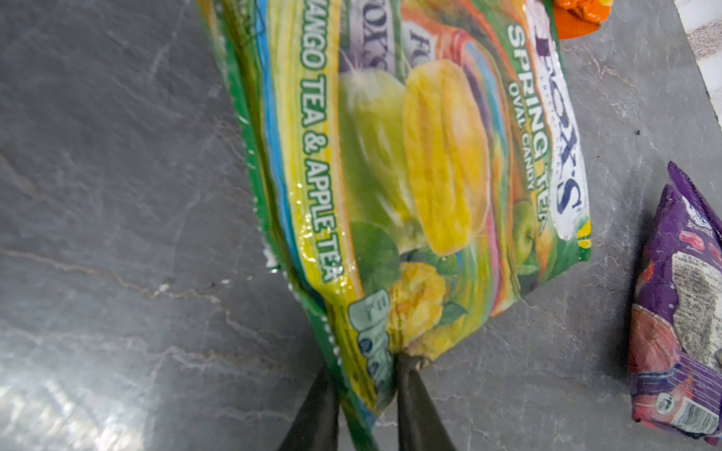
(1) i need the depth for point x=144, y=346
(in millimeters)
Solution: 75 millimeters.
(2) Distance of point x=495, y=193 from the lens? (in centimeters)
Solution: 9.8 centimeters.
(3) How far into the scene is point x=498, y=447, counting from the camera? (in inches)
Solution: 5.4 inches.
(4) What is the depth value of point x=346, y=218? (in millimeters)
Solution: 73 millimeters.
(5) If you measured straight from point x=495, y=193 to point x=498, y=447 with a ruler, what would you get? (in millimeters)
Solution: 121 millimeters.
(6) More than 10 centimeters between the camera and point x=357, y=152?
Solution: No.
